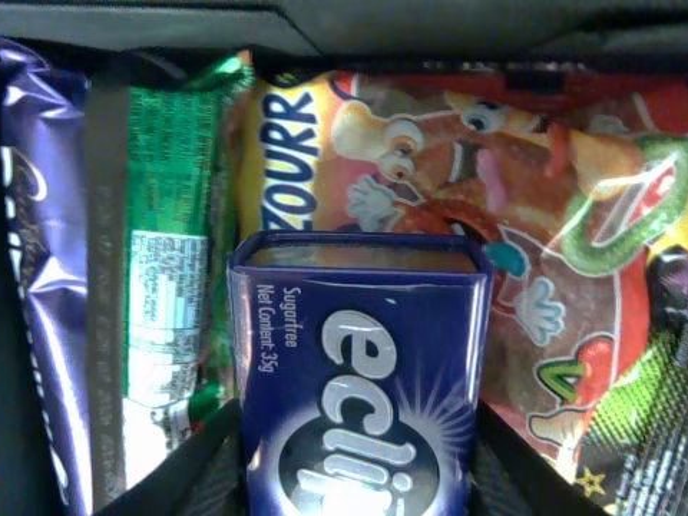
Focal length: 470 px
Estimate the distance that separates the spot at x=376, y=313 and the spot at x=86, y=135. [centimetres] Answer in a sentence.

The real-world distance between the spot at x=376, y=313 and the spot at x=86, y=135 is approximately 6.7 cm.

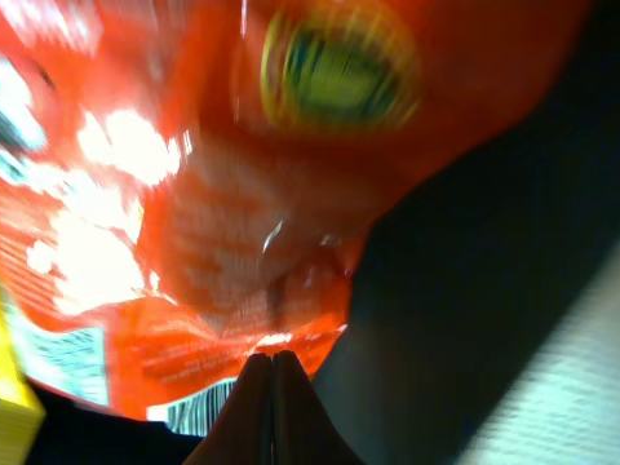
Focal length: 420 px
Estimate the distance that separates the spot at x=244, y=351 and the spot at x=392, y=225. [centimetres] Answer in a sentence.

The real-world distance between the spot at x=244, y=351 and the spot at x=392, y=225 is approximately 6.7 cm.

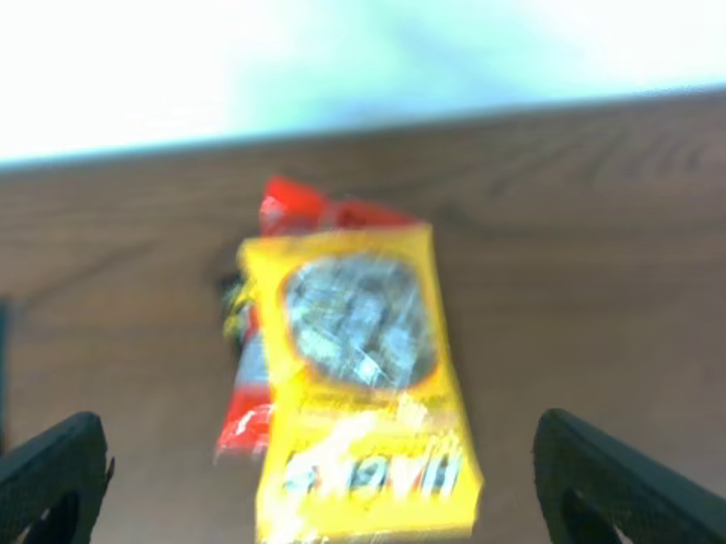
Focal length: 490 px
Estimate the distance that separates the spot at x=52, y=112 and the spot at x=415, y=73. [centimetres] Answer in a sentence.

The real-world distance between the spot at x=52, y=112 and the spot at x=415, y=73 is approximately 23.6 cm.

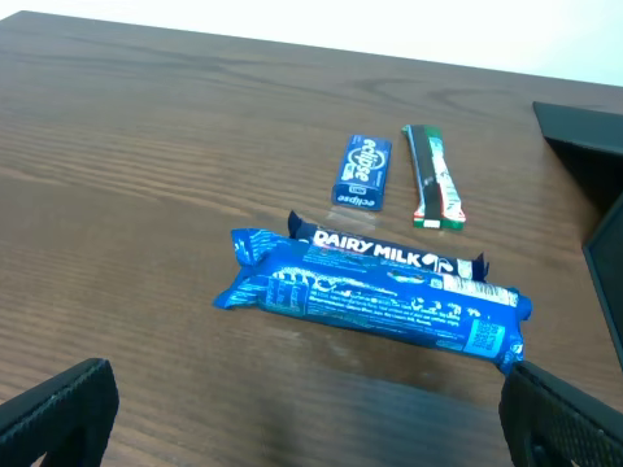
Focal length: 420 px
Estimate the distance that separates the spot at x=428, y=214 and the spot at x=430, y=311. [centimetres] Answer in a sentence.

The real-world distance between the spot at x=428, y=214 and the spot at x=430, y=311 is approximately 11.6 cm.

